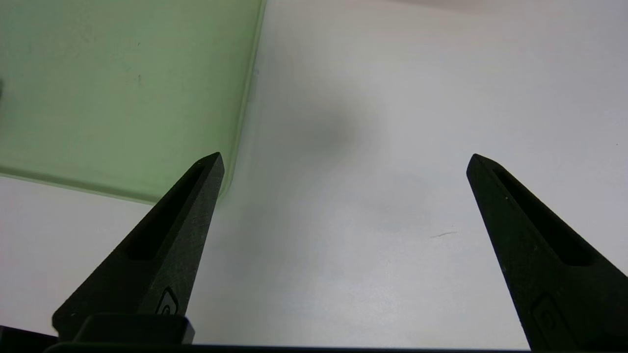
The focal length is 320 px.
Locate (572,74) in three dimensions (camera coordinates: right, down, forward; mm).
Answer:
(236, -96, 292)

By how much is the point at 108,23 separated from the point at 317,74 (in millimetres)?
209

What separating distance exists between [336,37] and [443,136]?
13.6cm

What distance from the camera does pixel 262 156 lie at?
0.297m

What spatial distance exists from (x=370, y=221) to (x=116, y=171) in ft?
0.796

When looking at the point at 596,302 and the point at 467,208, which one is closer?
the point at 596,302

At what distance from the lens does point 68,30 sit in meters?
0.306

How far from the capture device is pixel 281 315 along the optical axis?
290mm

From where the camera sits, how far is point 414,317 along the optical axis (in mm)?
286

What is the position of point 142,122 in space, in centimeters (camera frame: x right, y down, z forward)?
(-16.5, -5.3, 30.0)

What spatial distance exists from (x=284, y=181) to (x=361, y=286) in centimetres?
11.9

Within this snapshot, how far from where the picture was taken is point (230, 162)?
29.5cm

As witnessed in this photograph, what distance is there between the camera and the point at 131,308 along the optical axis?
6.1cm

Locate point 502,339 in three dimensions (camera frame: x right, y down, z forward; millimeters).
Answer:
(166, 144, 282)

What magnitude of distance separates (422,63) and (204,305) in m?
0.303

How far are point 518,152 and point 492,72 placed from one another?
0.255 feet

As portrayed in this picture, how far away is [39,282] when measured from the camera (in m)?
0.300

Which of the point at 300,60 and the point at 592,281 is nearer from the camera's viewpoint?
the point at 592,281

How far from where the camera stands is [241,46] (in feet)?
0.985

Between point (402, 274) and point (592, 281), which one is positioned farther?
point (402, 274)

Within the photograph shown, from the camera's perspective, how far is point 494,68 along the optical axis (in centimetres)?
29.4
